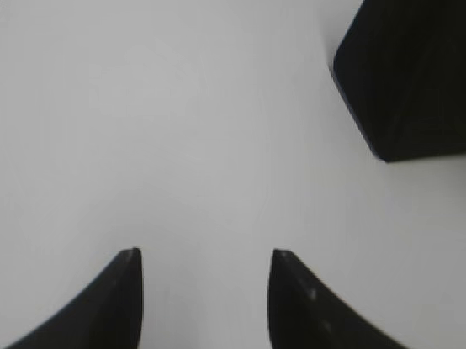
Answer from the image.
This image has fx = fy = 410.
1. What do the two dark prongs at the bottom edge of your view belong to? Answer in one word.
Gripper
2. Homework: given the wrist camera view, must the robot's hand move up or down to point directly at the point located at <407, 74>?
up
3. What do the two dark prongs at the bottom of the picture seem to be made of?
They seem to be made of black plastic or rubber.
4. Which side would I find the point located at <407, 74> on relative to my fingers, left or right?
right
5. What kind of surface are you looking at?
A plain, pale, smooth surface
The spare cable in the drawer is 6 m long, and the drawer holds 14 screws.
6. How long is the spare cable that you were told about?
The spare cable is 6 m long.
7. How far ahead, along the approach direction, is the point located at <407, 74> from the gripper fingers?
27.1 centimetres
